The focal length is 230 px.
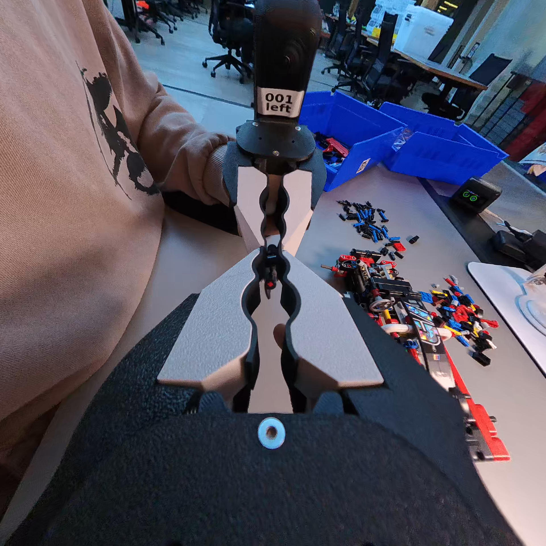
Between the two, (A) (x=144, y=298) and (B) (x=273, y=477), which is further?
(A) (x=144, y=298)

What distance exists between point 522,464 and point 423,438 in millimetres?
311

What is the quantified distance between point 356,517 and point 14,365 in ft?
0.59

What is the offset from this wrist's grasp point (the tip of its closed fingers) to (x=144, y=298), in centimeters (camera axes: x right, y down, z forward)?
(-13.8, 4.2, 9.3)

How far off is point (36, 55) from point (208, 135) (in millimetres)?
160

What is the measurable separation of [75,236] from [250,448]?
0.20 m

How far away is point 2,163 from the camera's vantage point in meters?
0.12

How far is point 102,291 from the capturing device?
0.19m

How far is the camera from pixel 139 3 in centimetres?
353.5

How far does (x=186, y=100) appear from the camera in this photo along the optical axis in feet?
7.74

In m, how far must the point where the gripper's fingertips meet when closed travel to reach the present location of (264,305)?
0.13

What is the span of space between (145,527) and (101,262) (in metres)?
0.20

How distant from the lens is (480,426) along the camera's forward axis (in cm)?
19.0

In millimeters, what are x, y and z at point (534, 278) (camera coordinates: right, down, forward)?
(450, 10, 393)

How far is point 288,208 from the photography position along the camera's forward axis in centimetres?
18.1

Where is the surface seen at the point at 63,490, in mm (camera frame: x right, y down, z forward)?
(-41, 42, 45)

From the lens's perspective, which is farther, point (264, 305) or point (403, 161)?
point (403, 161)

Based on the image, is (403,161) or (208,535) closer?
(208,535)

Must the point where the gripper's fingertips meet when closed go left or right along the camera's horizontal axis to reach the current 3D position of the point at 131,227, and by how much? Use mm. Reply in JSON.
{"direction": "left", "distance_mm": 145}

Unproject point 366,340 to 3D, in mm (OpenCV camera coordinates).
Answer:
(31, 22, 76)

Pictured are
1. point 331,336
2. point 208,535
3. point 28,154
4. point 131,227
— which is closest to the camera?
point 208,535

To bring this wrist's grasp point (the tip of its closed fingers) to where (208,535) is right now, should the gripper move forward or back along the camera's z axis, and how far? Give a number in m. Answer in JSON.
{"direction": "back", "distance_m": 0.115}

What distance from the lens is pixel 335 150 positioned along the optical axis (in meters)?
0.59

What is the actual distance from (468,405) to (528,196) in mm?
4297

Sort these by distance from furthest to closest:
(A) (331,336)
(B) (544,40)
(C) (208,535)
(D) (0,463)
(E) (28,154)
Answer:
(B) (544,40), (D) (0,463), (E) (28,154), (A) (331,336), (C) (208,535)

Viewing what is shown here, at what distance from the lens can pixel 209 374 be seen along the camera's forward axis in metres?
0.07

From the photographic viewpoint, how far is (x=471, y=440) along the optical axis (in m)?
0.18
